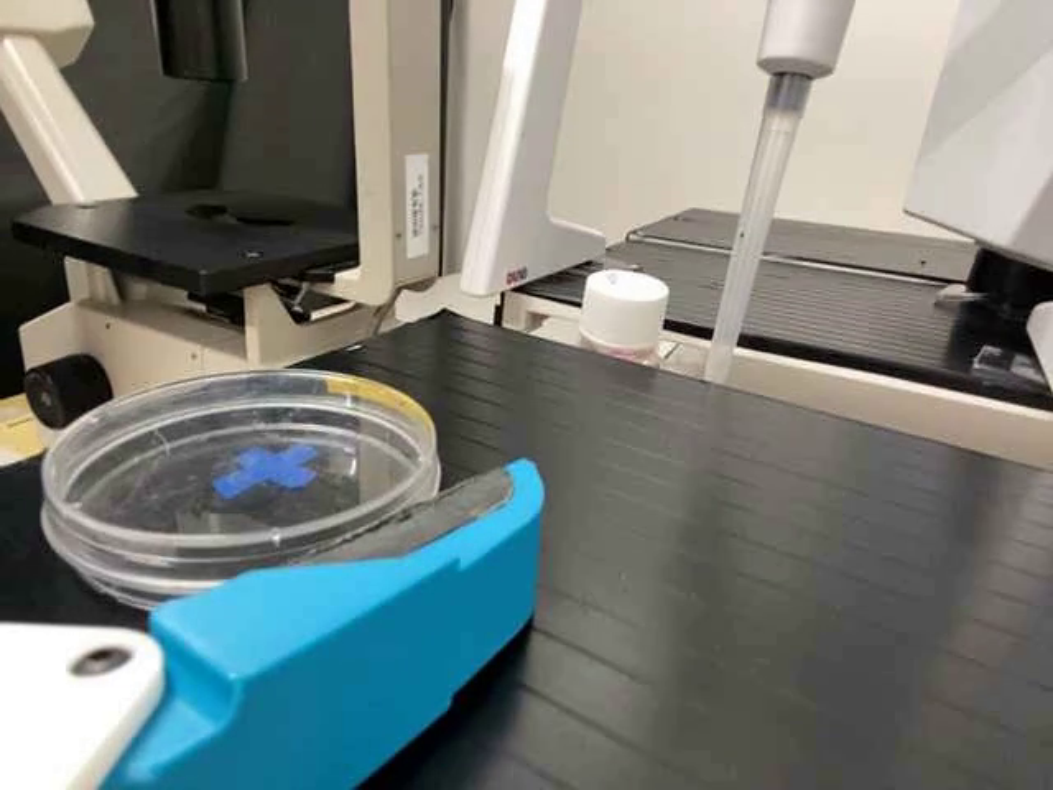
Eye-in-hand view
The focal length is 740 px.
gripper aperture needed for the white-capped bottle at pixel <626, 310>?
4 centimetres

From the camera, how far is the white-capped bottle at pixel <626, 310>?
35 centimetres

